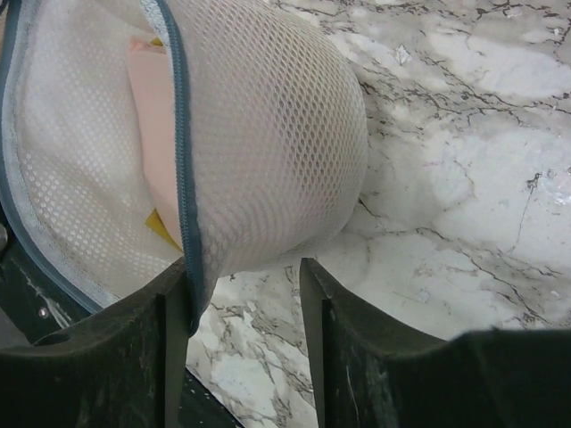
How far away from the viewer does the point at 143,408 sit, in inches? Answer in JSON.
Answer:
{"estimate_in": 3.0}
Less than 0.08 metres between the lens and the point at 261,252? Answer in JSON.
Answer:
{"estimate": false}
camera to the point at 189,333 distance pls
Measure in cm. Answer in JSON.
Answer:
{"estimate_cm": 12.7}
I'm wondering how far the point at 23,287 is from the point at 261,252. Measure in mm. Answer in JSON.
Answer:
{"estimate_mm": 372}
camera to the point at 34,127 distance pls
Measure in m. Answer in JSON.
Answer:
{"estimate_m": 0.184}
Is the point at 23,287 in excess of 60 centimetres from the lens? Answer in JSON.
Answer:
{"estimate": false}
